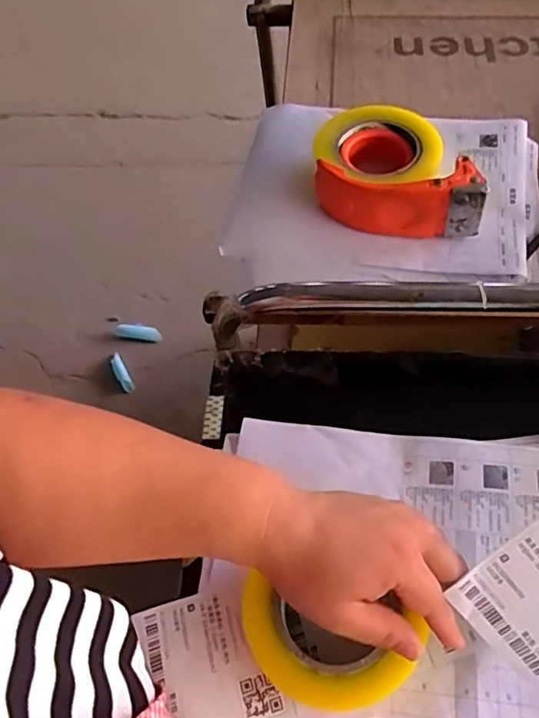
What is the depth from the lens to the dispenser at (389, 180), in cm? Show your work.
Edges: (314, 178), (486, 179)
Physical size parallel to the image plane ~ 16.8 cm
Size in pixels = sqrt((486 - 314)**2 + (179 - 178)**2) = 172 px
Focal length ~ 560 px
Distance from the camera = focal length * physical size / size in pixels = 560 * 16.8 / 172 = 54.7 cm
